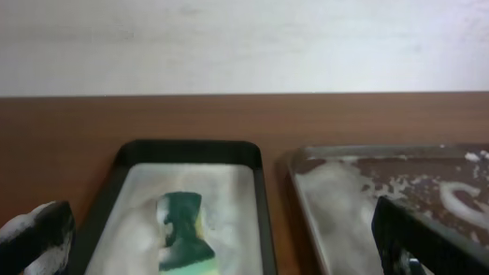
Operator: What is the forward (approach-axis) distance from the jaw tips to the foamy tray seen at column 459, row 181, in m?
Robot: In the pointing direction, the distance still to close between the jaws and the foamy tray seen at column 459, row 181 is 0.251 m.
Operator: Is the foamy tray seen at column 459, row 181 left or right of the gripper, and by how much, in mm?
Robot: Lining my fingers up with the foamy tray seen at column 459, row 181 takes a sideways move of 316 mm to the right.
